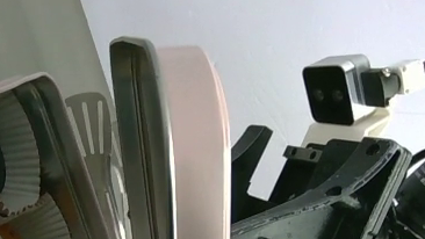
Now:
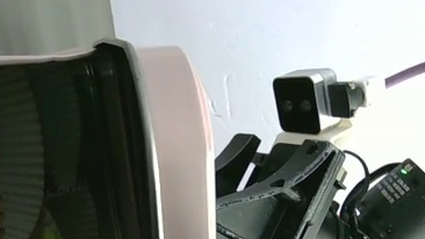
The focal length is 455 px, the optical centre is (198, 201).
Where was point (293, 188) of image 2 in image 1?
moved
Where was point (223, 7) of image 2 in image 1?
out of view
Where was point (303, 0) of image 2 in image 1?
out of view
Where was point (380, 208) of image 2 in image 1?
moved
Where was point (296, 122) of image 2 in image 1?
moved
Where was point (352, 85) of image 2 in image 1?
moved
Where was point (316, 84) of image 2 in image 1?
moved
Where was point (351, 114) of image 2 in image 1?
moved
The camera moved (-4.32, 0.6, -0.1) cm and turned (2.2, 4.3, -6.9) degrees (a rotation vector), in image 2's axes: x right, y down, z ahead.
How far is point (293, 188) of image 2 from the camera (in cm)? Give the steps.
Match in image 1: it moved, so can't triangulate
Depth by eye ≈ 26.5 cm
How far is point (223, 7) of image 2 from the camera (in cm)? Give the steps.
Match in image 1: out of view, so can't triangulate
Depth by eye ≈ 58.0 cm
